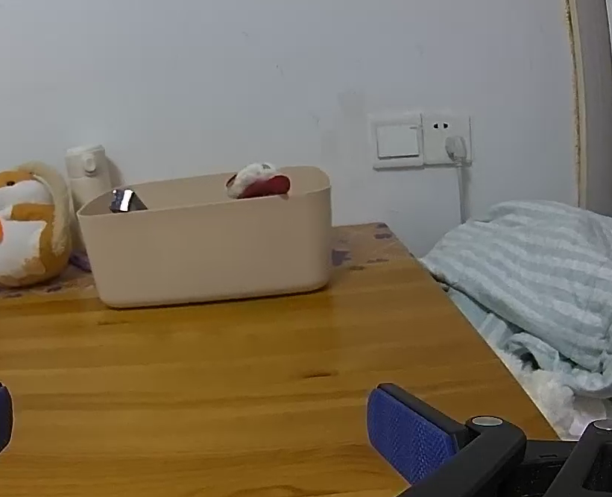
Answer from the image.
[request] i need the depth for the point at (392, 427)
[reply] 0.120 m.
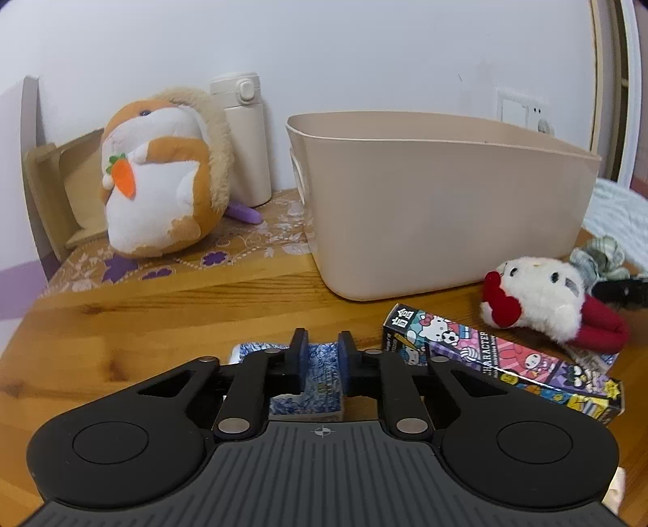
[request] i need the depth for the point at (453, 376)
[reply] 0.081 m.
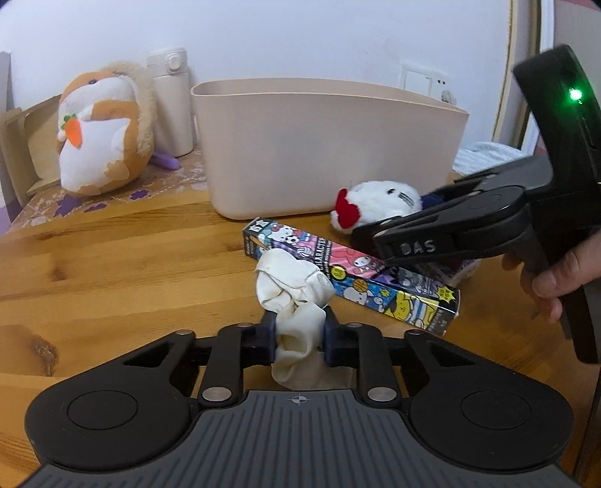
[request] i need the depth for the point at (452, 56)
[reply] 0.475 m.
